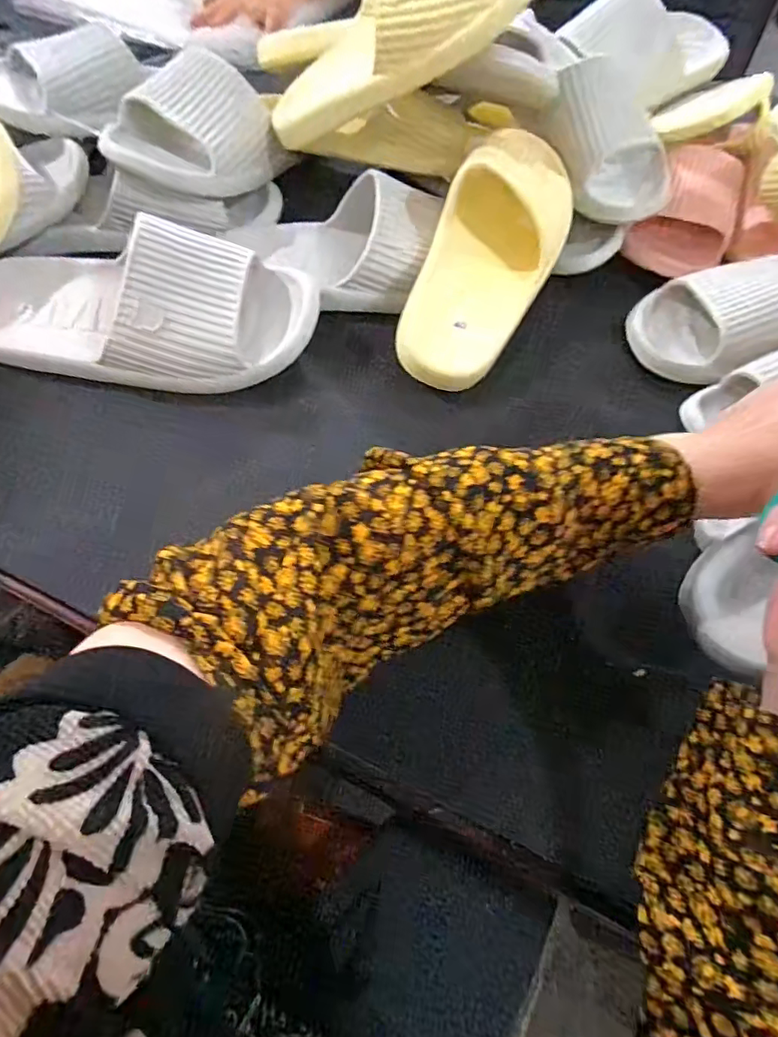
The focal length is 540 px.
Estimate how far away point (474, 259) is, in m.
0.39
